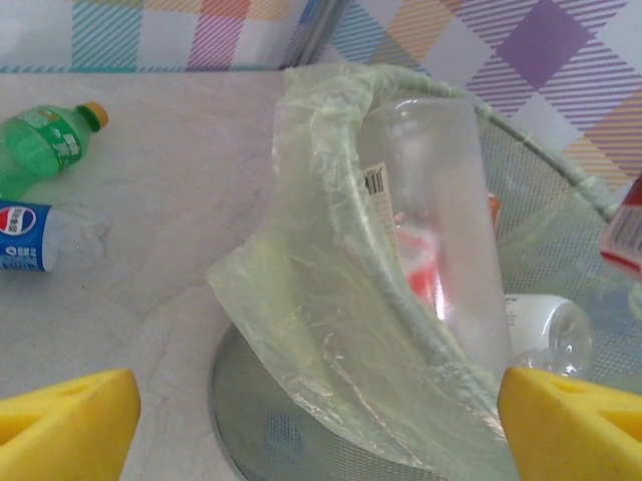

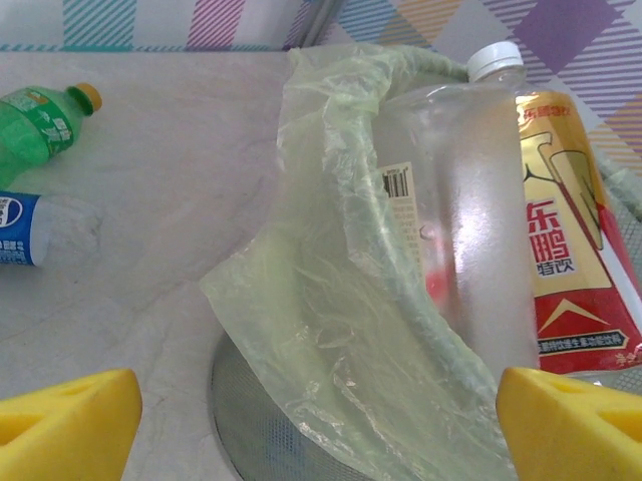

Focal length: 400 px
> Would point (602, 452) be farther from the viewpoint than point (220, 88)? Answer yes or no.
no
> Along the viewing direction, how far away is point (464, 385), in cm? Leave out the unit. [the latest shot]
10.8
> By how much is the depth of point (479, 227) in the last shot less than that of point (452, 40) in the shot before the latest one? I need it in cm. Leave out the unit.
43.8
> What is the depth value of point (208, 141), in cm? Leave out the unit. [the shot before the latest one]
55.2
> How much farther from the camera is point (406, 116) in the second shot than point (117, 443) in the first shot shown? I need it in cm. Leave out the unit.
11.8
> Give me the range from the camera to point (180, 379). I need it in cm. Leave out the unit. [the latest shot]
33.8
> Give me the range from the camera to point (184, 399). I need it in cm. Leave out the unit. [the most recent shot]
33.1
